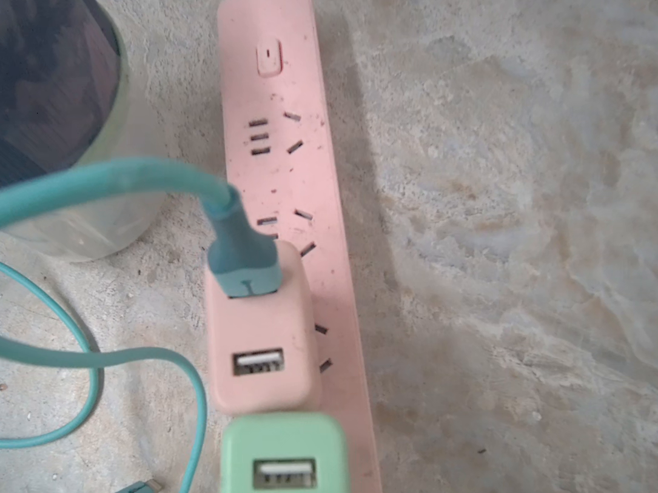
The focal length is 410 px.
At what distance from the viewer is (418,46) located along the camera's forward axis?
228 mm

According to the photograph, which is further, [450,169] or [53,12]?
[450,169]

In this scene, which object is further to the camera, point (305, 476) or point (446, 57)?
point (446, 57)

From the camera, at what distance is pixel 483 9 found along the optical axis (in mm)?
236

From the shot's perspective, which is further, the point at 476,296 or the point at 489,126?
the point at 489,126

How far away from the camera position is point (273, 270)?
0.093 meters

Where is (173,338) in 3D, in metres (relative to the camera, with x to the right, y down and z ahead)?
(-0.071, 0.039, 0.174)

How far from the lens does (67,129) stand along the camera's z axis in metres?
0.125

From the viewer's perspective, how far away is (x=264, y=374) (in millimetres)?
94

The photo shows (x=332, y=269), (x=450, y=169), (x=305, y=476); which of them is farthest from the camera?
(x=450, y=169)

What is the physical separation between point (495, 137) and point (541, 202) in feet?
0.118

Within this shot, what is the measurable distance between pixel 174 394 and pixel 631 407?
0.183 meters

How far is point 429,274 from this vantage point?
18.6cm

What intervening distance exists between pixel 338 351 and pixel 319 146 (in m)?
0.079

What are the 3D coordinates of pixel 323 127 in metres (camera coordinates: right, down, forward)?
(-0.004, -0.045, 0.177)

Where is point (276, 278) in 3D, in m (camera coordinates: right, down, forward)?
(-0.013, 0.008, 0.095)

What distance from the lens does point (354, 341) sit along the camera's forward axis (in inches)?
5.77

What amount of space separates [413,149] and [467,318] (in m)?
0.079

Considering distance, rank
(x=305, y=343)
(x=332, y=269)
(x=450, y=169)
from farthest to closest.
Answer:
(x=450, y=169) → (x=332, y=269) → (x=305, y=343)

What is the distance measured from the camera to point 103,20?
0.143m

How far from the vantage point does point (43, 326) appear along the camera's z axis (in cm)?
17.6

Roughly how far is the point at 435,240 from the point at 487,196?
0.102 feet

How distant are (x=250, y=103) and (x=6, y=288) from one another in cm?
14.5
